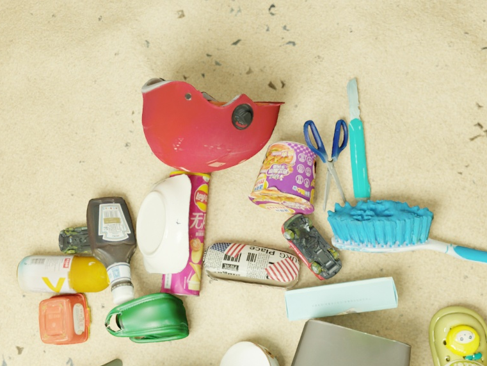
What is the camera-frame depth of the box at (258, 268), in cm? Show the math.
Edge pixels: (203, 257), (300, 270)
Physical size across the view ≈ 16.3 cm
Apparent size = sqrt((300 - 203)^2 + (270 - 257)^2) = 98 px
Focal length ≈ 590 px
Distance from the camera = focal length * physical size / apparent size = 590 * 16.3 / 98 = 98.1 cm
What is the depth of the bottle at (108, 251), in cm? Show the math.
Edge pixels: (106, 197), (121, 303)
Physical size across the view ≈ 18.5 cm
Apparent size = sqrt((121 - 106)^2 + (303 - 197)^2) = 107 px
Distance from the camera = focal length * physical size / apparent size = 590 * 18.5 / 107 = 102.0 cm
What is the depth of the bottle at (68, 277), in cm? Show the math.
Edge pixels: (17, 274), (107, 274)
Physical size across the view ≈ 16.2 cm
Apparent size = 107 - 17 = 90 px
Distance from the camera = focal length * physical size / apparent size = 590 * 16.2 / 90 = 106.2 cm
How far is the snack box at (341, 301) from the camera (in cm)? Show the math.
Edge pixels: (286, 306), (397, 291)
Physical size across the view ≈ 18.3 cm
Apparent size = sqrt((397 - 286)^2 + (306 - 291)^2) = 112 px
Distance from the camera = focal length * physical size / apparent size = 590 * 18.3 / 112 = 96.4 cm
